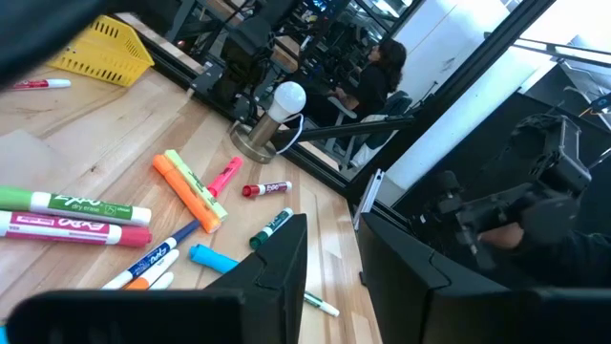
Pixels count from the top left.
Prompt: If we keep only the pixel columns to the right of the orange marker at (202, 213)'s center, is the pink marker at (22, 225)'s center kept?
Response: No

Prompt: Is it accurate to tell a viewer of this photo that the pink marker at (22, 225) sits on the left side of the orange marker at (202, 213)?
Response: Yes

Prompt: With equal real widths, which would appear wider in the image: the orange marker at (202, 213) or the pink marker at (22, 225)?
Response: The pink marker

